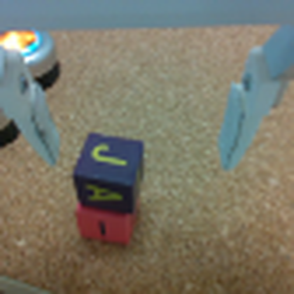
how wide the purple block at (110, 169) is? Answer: About 3.6 cm.
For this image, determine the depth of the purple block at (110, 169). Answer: About 21.2 cm.
